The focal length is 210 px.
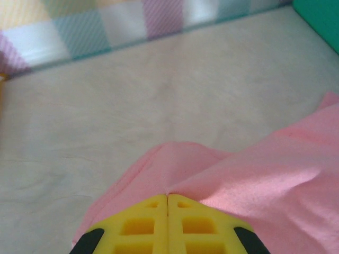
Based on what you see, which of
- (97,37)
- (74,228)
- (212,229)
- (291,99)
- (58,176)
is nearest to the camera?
(212,229)

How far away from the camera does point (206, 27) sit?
479 mm

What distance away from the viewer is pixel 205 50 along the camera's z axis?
1.423 feet

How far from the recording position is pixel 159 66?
1.366 feet

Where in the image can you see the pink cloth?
[265,175]

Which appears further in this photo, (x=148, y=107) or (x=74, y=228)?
(x=148, y=107)

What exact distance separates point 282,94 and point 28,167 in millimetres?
440

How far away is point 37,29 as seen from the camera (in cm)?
38.6

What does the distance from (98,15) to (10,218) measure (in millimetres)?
373

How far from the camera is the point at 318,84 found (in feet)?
1.24

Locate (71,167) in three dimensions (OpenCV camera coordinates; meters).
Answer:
(-0.144, 0.061, 0.315)

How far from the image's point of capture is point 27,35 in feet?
1.27

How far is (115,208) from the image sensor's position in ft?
0.91

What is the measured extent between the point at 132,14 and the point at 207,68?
192 mm

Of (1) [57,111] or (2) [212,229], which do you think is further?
(1) [57,111]

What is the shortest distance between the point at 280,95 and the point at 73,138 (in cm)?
36.7

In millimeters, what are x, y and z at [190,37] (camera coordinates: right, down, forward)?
(53, -199, 457)

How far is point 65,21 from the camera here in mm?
392
